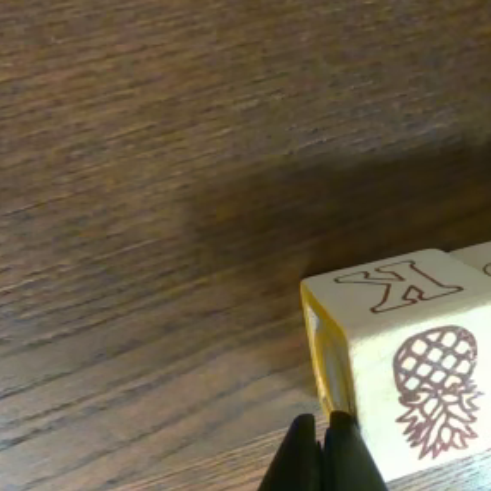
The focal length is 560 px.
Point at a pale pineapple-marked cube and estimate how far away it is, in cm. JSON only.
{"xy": [412, 318], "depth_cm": 9.0}
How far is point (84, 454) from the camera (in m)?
0.110
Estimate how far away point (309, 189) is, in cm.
10.9
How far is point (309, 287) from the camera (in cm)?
10.7
